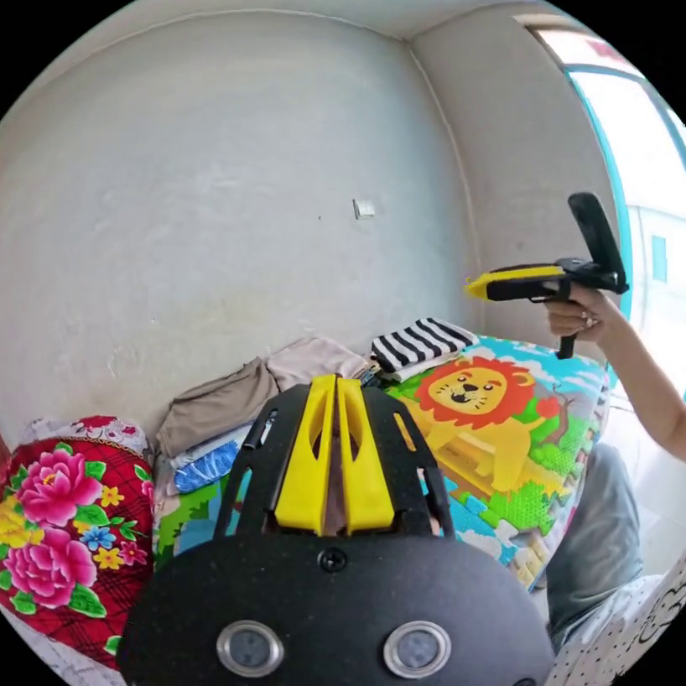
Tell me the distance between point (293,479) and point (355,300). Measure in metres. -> I'd say 1.392 meters.
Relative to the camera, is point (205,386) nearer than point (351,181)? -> Yes
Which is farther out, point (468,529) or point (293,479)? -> I'd go with point (468,529).
